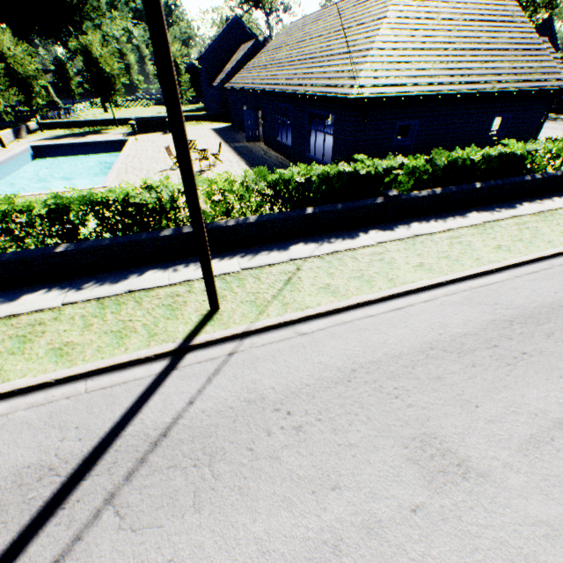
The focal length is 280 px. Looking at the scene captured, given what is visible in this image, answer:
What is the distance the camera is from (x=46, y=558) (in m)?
2.95

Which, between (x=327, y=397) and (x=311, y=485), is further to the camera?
(x=327, y=397)

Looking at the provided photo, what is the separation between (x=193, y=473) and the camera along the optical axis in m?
3.56

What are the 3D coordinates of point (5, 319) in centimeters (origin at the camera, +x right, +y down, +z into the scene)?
(-569, 79, 580)

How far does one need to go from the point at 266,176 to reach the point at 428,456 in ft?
23.5

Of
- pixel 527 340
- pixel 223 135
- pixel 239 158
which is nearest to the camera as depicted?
pixel 527 340

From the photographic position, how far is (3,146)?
21734mm

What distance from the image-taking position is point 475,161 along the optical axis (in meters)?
10.4

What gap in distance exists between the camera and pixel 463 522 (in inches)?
123

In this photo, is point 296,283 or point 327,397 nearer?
point 327,397

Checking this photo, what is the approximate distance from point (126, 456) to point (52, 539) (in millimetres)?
934

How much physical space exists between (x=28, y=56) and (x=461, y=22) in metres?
35.4

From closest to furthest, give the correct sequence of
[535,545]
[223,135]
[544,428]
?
[535,545], [544,428], [223,135]

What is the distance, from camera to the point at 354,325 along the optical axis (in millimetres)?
5656

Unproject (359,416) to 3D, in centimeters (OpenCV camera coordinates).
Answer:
(114, 197, 412)

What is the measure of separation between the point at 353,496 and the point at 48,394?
479 centimetres

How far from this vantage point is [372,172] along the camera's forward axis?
28.7 feet

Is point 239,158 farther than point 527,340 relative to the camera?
Yes

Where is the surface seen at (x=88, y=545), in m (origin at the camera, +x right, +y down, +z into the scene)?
(-2.07, 2.84, 3.02)

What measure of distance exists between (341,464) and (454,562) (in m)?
1.34

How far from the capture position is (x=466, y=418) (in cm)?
406

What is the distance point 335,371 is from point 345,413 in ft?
2.39

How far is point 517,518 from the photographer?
3137mm
